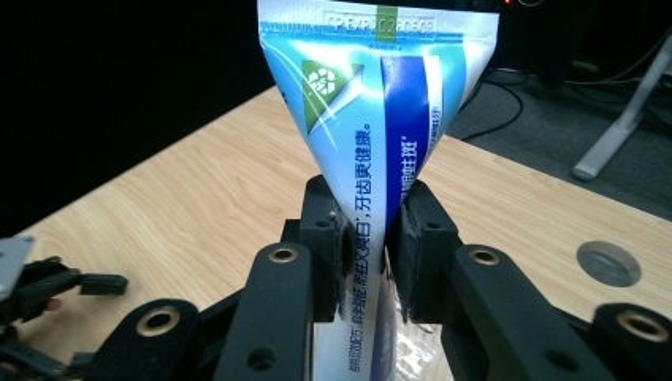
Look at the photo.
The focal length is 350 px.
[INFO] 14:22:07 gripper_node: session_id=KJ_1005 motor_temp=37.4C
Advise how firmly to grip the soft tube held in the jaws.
Gently, to avoid squeezing out its contents.

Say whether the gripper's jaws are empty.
No, they hold a tube.

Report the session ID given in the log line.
KJ_1005

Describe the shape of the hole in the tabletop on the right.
The hole is round.

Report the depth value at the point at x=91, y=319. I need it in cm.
34.2

